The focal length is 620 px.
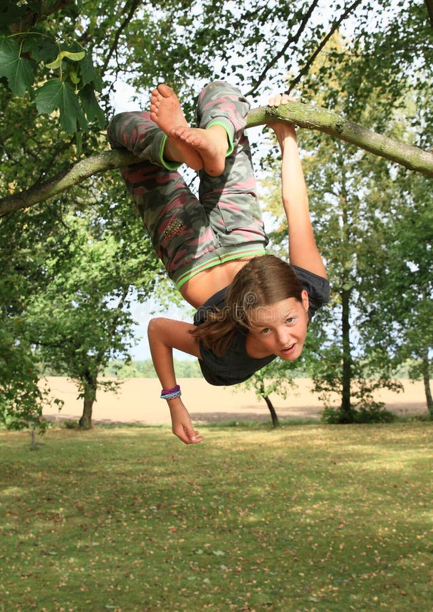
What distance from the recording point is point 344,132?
2.47 m

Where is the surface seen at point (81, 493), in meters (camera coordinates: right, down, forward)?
(-2.47, 3.41, 11.39)

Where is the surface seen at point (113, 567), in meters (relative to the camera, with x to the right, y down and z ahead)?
(-1.23, 3.12, 7.45)

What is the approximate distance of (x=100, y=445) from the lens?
16.9 m

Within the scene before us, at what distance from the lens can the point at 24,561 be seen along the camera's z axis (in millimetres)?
7645

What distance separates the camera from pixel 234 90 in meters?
2.57

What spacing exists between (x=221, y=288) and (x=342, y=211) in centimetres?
1739

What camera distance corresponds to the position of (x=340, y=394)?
23.5m

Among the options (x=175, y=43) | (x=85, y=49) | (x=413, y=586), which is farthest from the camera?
(x=175, y=43)

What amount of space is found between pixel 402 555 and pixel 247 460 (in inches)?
270

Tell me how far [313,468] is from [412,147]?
11.6 m

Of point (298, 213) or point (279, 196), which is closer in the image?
point (298, 213)

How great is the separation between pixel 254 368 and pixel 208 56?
237 inches

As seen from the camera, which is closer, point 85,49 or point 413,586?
point 85,49

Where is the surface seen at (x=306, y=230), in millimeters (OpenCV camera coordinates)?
(361, -300, 2494)

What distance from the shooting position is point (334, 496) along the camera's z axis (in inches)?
427

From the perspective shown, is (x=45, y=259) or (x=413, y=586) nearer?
(x=413, y=586)

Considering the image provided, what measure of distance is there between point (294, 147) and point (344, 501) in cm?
896

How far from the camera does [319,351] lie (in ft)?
64.2

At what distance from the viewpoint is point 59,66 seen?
2293 millimetres

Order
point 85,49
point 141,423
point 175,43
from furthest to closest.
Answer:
point 141,423 → point 175,43 → point 85,49

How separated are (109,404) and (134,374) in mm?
4092

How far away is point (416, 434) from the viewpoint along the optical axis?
56.8 feet
